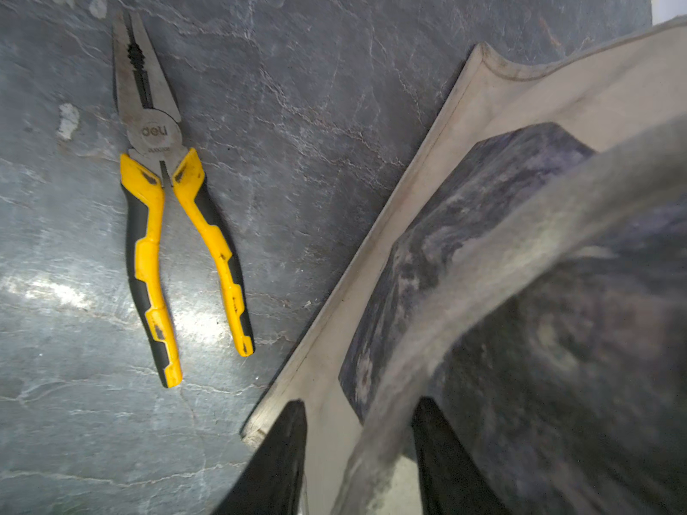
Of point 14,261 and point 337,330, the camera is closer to point 14,261.
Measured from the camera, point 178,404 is 200 mm away.
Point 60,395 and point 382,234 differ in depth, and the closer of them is point 60,395.
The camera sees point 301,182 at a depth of 195 mm.
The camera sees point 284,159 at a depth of 185 mm.
